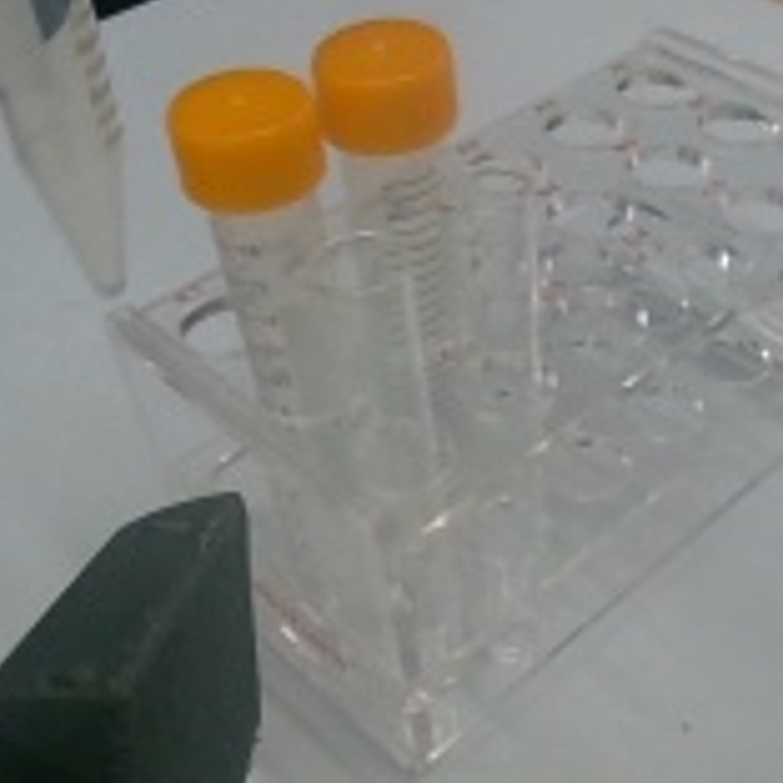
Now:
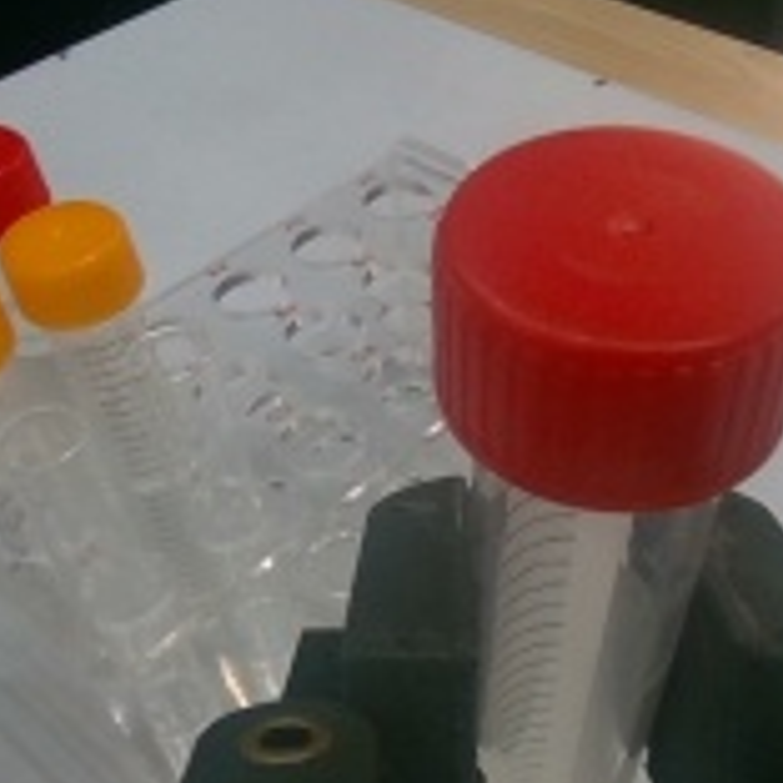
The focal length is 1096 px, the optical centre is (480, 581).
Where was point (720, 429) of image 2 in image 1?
on the gripper
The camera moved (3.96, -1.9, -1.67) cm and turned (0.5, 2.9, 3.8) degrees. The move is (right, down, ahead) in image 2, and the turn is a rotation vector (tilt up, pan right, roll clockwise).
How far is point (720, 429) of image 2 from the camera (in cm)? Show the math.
In image 1: it moves with the camera, so can't triangulate
Depth ≈ 5.1 cm
